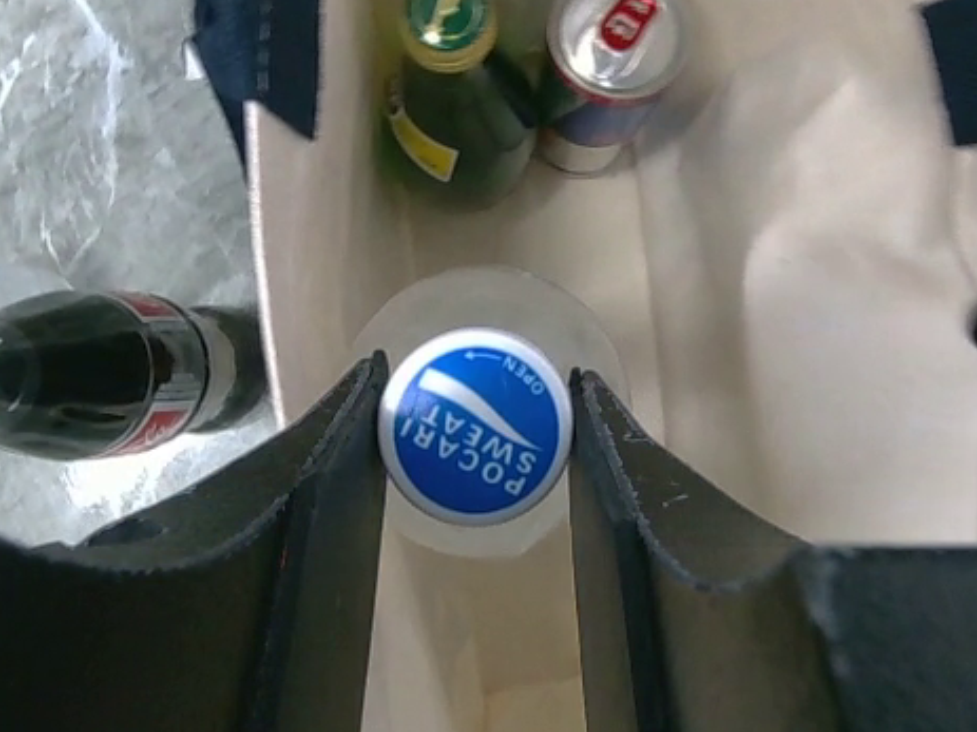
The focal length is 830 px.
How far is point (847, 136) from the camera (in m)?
0.242
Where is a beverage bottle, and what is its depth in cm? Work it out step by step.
Pixel: (68, 374)
Edge pixels: (55, 294), (55, 458)
Size in the image = 458 − 294 = 164 px
Actual size ≈ 5.0 cm
Distance from the camera = focal length × actual size ÷ size in the image = 830 × 5.0 ÷ 164 = 25.3 cm
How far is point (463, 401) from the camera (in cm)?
12.1
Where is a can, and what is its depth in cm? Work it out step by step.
Pixel: (617, 39)
Edge pixels: (547, 60), (676, 77)
Size in the image = √((676 − 547)² + (77 − 60)²) = 130 px
Actual size ≈ 4.7 cm
Distance from the camera = focal length × actual size ÷ size in the image = 830 × 4.7 ÷ 130 = 30.0 cm
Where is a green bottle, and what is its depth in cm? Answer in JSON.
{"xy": [458, 138], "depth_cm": 30.5}
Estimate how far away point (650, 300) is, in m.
0.421
